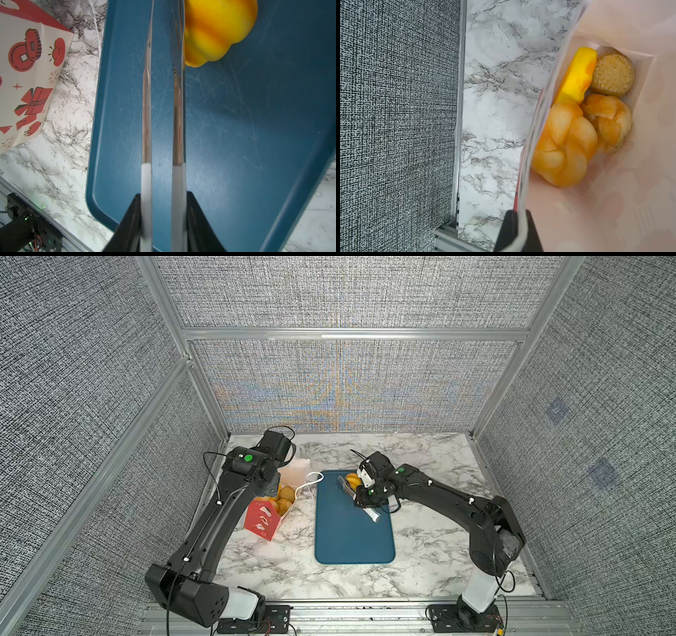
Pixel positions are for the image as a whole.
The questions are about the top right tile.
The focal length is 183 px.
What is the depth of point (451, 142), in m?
0.480
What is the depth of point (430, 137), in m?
0.424
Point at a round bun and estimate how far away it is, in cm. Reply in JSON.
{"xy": [612, 75], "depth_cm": 20.7}
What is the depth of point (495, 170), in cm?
37.8
